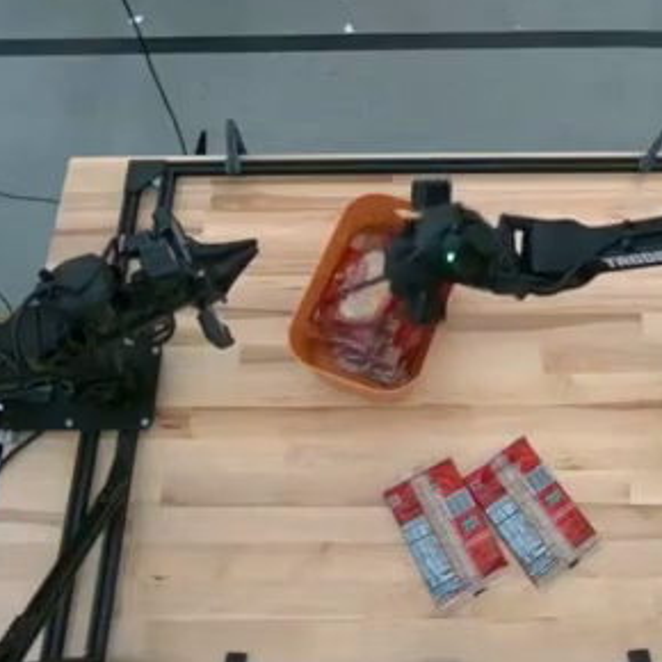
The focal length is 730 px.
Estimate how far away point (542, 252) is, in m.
0.77
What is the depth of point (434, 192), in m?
0.86
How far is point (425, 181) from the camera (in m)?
0.86
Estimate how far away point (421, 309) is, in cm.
89.2
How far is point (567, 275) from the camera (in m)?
0.76
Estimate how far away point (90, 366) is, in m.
0.90
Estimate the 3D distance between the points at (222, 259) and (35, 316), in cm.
21.5
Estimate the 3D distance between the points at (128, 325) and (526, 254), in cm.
45.7
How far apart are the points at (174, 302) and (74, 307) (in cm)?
11.5
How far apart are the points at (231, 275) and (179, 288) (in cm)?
6.7
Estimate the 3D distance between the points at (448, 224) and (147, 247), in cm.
32.8
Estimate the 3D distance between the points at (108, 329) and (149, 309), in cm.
5.1
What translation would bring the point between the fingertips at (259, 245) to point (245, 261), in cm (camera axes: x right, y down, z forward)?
-1.4, 1.9, -1.1
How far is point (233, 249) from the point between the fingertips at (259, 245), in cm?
3.0
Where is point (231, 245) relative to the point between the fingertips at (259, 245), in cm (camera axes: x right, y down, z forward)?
-3.0, 0.0, -1.0
